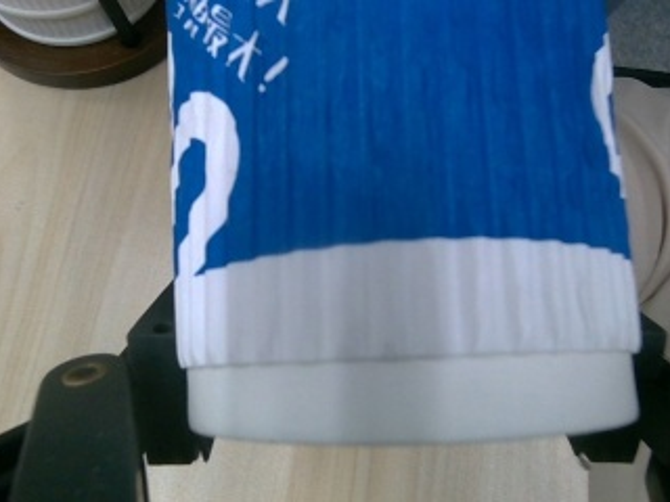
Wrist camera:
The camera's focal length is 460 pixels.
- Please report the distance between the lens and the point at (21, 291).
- 17.3 centimeters
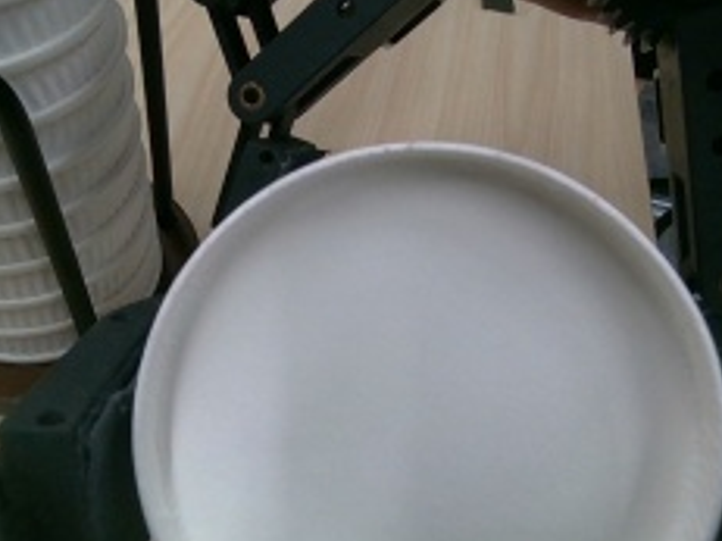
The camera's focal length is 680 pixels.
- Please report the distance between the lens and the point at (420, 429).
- 7.6 centimeters
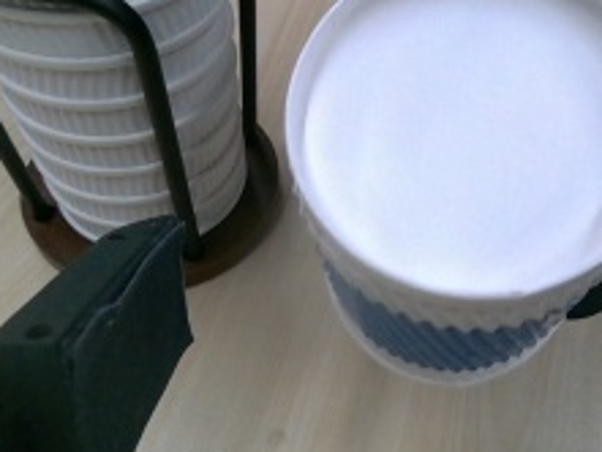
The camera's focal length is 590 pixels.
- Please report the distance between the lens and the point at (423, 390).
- 21.9 centimeters
